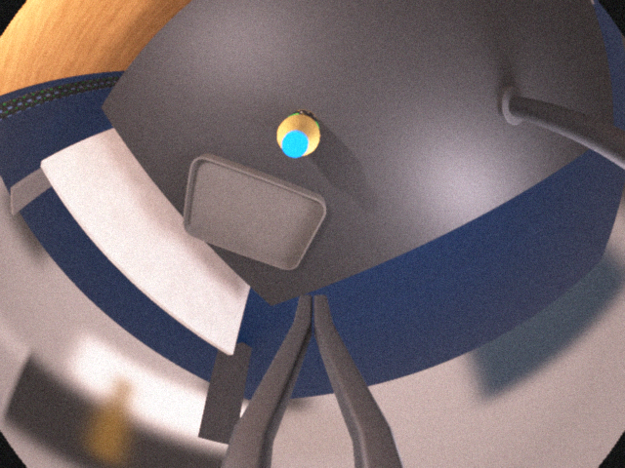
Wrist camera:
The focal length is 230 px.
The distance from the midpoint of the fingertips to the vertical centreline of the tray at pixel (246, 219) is 205 millimetres.
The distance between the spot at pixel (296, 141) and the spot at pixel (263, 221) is 295 millimetres.
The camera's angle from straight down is 35 degrees.
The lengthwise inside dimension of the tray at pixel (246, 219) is 293 millimetres.
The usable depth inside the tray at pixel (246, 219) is 21 millimetres.
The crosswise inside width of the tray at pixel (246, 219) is 201 millimetres.
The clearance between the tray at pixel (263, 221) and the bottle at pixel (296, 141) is 93 millimetres.
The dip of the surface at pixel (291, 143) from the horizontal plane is 0 degrees.
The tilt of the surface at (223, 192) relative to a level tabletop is 0 degrees.
